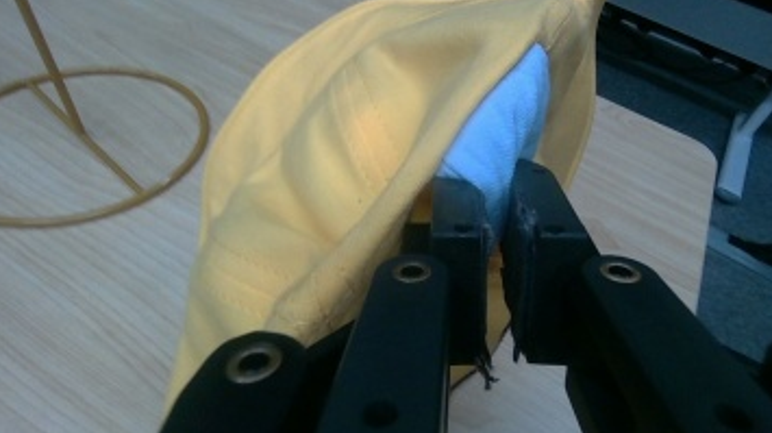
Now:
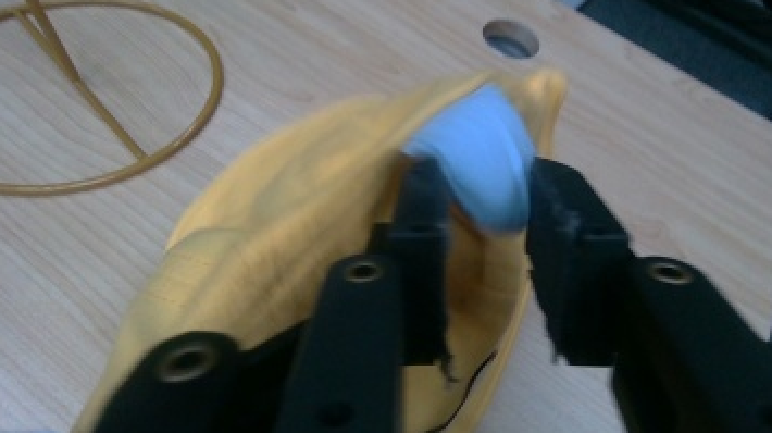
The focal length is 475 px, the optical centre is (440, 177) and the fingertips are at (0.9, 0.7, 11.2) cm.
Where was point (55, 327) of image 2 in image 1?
[67, 331]
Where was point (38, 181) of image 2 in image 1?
[48, 215]
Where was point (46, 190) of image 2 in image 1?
[56, 222]
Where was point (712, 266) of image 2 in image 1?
[652, 262]
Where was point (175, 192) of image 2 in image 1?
[171, 219]
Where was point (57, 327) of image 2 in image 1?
[69, 331]
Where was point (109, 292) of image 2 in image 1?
[114, 301]
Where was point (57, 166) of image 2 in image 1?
[65, 203]
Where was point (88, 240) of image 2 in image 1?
[94, 260]
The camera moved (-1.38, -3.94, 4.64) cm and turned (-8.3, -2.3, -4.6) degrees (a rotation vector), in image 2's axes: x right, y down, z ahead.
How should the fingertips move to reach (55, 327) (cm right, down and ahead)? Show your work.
Same point in image 1: (67, 331)
Lens distortion: small
Corrected for the turn = (67, 331) rotated by (8.3, 2.3, 4.6) degrees = (100, 227)
Parallax in y = 227 - 327 = -100 px
Pixels from centre = 227 - 177 = 50 px
Depth = (focal length * move down - pixels from centre * move ahead) / parallax = (475 * (-3.94) - 50 * 4.64) / (-100) = (-1871.5 - 232) / (-100) = -2103.5 / (-100) = 21.0 cm
Right of the camera: about -17.2 cm
Down from the camera: about 6.7 cm
Offset = (right, down, depth) - fingertips = (-17.2, 6.7, 21.0) - (0.9, 0.7, 11.2) = (-18.1, 6.0, 9.8) cm
Between the fingers? no
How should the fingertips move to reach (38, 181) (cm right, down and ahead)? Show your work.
Same point in image 1: (48, 215)
Lens distortion: small
Corrected for the turn = (48, 215) rotated by (8.3, 2.3, 4.6) degrees = (79, 116)
Parallax in y = 116 - 181 = -65 px
Pixels from centre = 116 - 177 = -61 px
Depth = (focal length * move down - pixels from centre * move ahead) / parallax = (475 * (-3.94) - (-61) * 4.64) / (-65) = (-1871.5 - (-283.04)) / (-65) = -1588.46 / (-65) = 24.4 cm
Right of the camera: about -20.9 cm
Down from the camera: about 0.2 cm
Offset = (right, down, depth) - fingertips = (-20.9, 0.2, 24.4) - (0.9, 0.7, 11.2) = (-21.8, -0.5, 13.2) cm
Between the fingers? no
